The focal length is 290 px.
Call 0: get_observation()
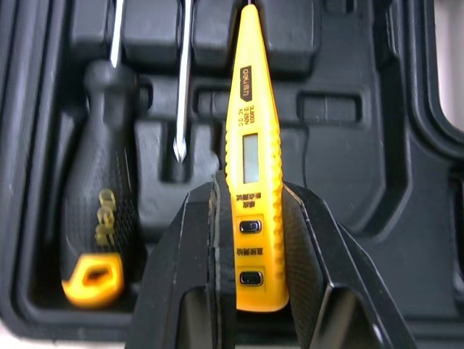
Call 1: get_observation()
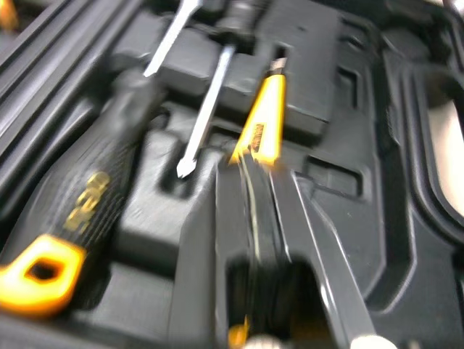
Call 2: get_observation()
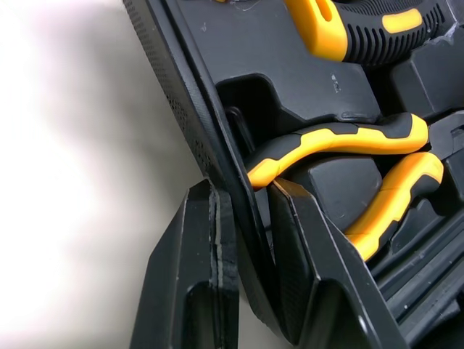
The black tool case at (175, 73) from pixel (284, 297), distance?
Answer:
6.6 cm
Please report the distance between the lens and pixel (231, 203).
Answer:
7.5 cm
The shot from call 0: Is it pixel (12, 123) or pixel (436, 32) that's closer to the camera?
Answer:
Pixel (12, 123)
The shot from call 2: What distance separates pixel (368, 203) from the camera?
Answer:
11.1 cm
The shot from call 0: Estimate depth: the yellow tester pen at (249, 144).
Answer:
9.4 cm
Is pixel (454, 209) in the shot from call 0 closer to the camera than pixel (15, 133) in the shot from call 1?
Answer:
No
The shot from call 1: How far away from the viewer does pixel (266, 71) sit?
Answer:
12.6 cm
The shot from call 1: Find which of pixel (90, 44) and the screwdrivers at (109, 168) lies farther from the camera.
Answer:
Pixel (90, 44)
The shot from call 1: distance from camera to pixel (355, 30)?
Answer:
17.6 cm
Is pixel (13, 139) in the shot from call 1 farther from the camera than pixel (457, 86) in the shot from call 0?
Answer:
No
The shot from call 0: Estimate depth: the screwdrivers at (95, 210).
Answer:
9.3 cm
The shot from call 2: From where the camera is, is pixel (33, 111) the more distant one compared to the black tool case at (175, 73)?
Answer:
Yes
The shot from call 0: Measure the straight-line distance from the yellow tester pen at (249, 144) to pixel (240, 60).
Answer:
3.4 cm
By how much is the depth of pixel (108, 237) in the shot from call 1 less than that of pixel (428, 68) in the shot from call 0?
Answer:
2.8 cm
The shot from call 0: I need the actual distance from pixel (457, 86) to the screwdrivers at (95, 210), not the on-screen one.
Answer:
14.6 cm
